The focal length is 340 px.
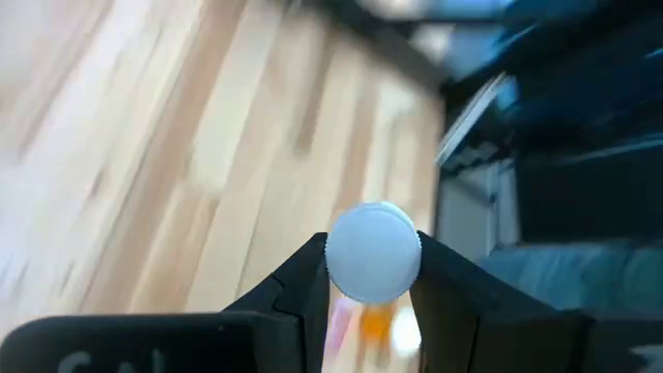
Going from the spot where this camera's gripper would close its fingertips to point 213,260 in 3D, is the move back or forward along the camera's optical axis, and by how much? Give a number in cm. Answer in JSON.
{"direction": "forward", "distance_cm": 22.1}

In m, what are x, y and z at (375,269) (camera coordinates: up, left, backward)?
(-0.021, -0.011, -0.087)

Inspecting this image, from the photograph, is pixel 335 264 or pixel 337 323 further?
pixel 337 323

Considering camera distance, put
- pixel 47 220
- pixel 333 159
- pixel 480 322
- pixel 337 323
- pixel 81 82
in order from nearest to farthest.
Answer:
1. pixel 480 322
2. pixel 47 220
3. pixel 81 82
4. pixel 337 323
5. pixel 333 159

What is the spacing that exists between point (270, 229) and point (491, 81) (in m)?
0.415

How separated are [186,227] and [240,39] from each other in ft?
0.757

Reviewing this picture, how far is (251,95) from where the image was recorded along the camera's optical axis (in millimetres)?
392

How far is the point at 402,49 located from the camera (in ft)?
1.816

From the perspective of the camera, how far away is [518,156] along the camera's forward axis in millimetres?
711

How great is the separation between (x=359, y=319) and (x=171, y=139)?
0.297 meters

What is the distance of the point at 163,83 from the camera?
0.337m

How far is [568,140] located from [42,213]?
802 mm

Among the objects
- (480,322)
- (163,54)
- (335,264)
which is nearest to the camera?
(480,322)

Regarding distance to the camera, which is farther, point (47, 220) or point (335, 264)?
point (47, 220)

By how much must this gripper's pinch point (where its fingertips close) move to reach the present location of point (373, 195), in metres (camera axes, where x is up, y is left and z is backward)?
(0.011, -0.044, -0.361)

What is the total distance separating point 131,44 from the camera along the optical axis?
12.88 inches

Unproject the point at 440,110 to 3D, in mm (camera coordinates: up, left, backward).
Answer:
(144, -192, -607)

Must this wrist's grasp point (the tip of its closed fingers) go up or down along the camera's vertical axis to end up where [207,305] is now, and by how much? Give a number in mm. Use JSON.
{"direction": "down", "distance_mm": 91}

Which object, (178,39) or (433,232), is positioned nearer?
(178,39)

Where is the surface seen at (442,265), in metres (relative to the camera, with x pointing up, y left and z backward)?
(-0.018, -0.025, -0.079)

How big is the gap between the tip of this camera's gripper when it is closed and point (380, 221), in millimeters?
24

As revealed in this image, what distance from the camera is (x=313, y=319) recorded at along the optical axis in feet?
0.230

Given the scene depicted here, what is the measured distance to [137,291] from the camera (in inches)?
11.35

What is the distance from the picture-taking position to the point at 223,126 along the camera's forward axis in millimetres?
365

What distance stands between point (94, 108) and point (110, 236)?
11.6cm

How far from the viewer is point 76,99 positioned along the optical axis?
0.955 ft

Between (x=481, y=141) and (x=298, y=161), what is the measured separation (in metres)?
0.434
